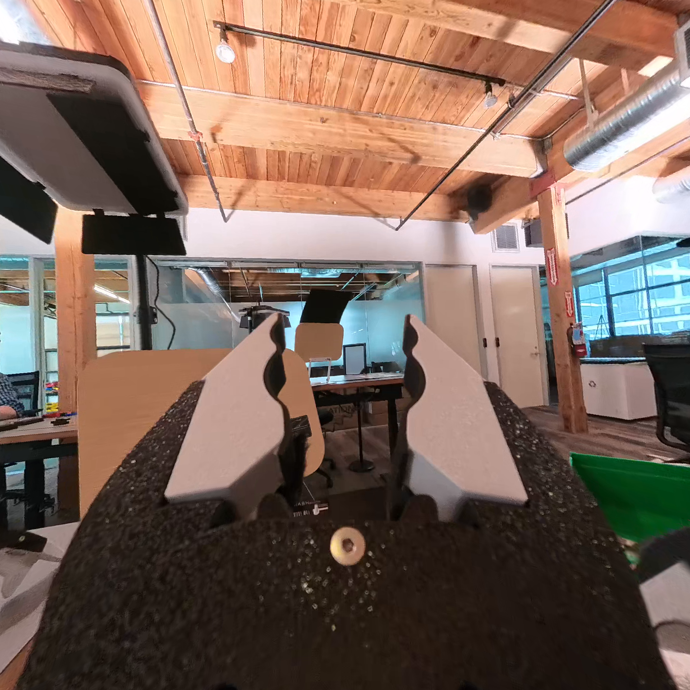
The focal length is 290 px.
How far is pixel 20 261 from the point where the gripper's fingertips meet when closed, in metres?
5.177

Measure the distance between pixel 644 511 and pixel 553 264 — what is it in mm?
3672

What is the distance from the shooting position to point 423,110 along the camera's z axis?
2.904 m

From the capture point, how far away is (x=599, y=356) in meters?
4.530

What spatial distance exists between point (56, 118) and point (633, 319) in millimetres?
6400

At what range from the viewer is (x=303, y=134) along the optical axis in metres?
2.741

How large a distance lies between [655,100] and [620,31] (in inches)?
21.15

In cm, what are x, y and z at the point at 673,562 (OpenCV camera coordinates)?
(22.0, 14.6, 19.4)

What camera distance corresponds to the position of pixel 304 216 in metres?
4.032

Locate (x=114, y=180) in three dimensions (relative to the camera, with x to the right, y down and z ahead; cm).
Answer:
(-36.3, -25.9, 45.6)

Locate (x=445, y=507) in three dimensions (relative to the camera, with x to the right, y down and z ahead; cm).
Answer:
(2.3, 3.7, 6.6)

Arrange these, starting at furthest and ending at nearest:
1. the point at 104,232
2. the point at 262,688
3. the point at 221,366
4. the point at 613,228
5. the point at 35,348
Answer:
the point at 613,228
the point at 35,348
the point at 104,232
the point at 221,366
the point at 262,688

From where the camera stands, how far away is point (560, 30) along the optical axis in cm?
189.3

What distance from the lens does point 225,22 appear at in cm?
205.3

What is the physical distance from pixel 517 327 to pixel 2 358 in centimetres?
696.0

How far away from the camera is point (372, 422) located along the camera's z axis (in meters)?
4.254

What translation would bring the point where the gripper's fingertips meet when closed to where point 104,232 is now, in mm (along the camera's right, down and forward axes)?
(-453, -196, 392)

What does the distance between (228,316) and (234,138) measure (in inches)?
79.02

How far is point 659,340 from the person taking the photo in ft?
13.824

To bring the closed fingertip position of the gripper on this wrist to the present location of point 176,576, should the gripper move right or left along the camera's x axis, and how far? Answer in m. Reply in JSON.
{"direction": "left", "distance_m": 0.027}

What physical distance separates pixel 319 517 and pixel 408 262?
14.092 feet

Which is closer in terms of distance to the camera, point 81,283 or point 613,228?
point 81,283

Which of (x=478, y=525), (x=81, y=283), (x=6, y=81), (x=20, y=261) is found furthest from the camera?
(x=20, y=261)

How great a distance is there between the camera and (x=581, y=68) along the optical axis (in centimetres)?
248.0

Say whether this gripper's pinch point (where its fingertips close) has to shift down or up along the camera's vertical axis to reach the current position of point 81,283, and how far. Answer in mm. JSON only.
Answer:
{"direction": "up", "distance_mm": 464}

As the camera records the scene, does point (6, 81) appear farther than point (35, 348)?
No

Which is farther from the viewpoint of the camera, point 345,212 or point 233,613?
point 345,212
